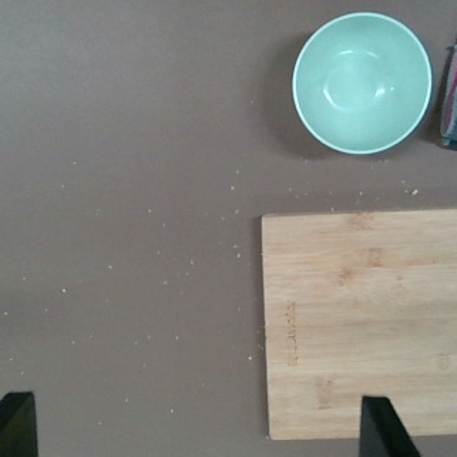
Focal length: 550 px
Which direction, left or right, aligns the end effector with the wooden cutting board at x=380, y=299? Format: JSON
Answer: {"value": "right"}
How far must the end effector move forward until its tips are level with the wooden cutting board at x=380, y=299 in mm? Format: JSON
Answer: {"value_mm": 373}
